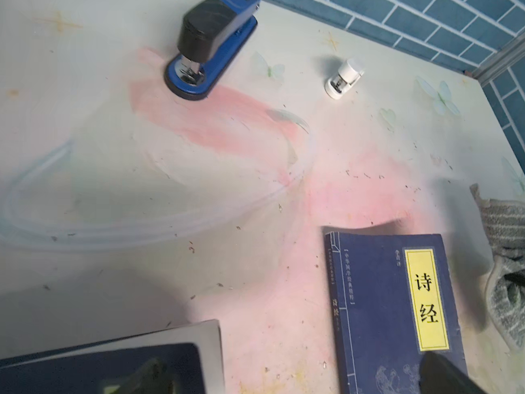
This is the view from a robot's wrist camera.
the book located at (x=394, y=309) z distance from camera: 25.7 cm
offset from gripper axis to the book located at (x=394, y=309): Right by 9.3 cm; down by 11.0 cm
